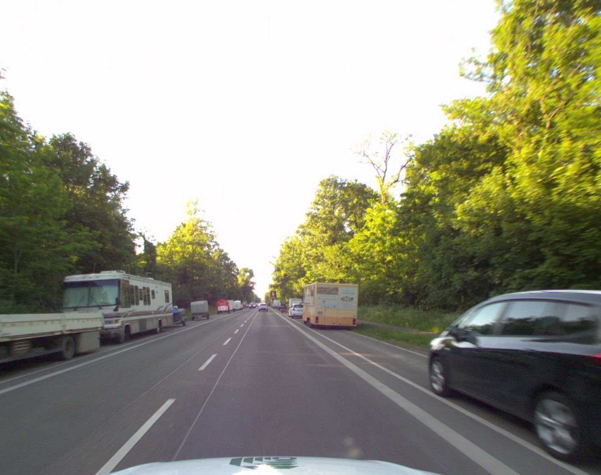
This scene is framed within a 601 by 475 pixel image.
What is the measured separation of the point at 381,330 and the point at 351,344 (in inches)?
275

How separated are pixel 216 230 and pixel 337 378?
228 ft

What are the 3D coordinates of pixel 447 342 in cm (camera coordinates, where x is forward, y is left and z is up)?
(648, -225, -163)

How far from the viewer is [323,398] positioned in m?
6.23

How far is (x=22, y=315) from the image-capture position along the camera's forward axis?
9.19 m

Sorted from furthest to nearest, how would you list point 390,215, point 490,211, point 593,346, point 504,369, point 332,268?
point 332,268
point 390,215
point 490,211
point 504,369
point 593,346

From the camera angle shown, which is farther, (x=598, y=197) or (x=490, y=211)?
(x=490, y=211)

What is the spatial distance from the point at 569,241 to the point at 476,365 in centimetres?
1182

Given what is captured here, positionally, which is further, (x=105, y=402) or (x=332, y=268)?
(x=332, y=268)

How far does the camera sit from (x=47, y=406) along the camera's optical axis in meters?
5.72

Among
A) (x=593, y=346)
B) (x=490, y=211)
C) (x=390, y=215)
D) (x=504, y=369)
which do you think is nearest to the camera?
(x=593, y=346)

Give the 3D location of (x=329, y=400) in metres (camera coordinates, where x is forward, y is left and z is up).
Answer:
(6.10, -0.43, -2.48)

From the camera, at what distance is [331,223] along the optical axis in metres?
65.3

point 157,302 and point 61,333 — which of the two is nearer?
point 61,333

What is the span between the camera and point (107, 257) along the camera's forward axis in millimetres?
37444

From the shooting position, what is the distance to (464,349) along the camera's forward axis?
19.2 ft

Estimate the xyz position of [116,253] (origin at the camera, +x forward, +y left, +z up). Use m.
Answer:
(37.85, 17.82, -1.50)

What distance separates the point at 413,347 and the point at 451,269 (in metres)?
7.75

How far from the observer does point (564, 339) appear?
163 inches

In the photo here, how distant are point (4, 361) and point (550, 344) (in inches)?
411

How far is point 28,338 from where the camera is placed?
9.65m

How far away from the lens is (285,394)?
21.3ft

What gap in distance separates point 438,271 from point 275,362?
47.3 feet
